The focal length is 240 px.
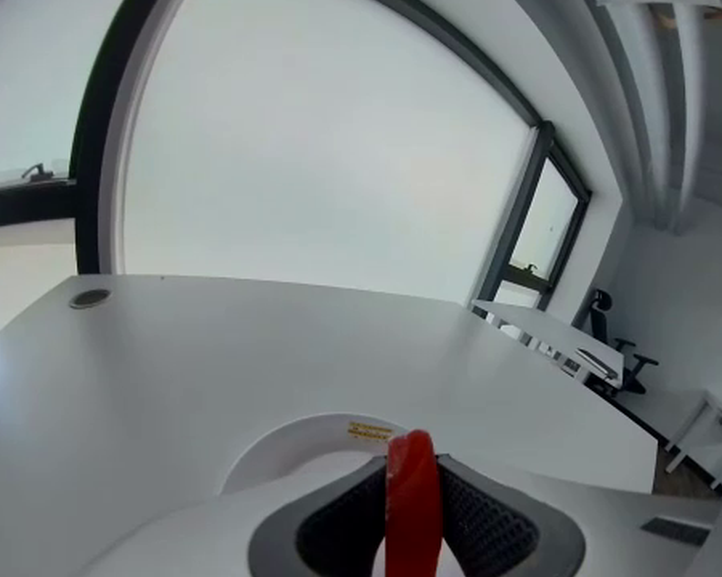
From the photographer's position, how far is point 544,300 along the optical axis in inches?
65.65

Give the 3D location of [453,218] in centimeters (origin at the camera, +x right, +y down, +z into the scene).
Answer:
(41.3, -33.6, 107.3)

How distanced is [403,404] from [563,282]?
203.3cm

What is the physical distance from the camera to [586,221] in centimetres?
139.8

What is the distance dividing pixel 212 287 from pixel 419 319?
405mm

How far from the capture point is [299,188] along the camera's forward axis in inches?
30.67

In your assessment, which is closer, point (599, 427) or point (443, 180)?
point (599, 427)

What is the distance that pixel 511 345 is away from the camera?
0.473m

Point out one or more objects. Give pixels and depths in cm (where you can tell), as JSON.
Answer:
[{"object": "plate", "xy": [305, 444]}, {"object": "meat", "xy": [413, 515], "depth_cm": 6.0}]

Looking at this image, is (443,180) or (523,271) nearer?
(443,180)

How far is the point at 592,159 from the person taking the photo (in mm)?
1007

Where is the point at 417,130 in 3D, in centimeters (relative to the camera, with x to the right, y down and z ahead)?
(19.0, -60.9, 85.7)

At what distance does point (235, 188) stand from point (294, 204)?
0.607 ft

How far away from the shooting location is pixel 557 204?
4.327 ft

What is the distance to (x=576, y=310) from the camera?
143.0 cm

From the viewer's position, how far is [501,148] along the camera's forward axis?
1.033 m

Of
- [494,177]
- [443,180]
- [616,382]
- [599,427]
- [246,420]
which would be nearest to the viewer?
[246,420]

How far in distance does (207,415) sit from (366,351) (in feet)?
0.689
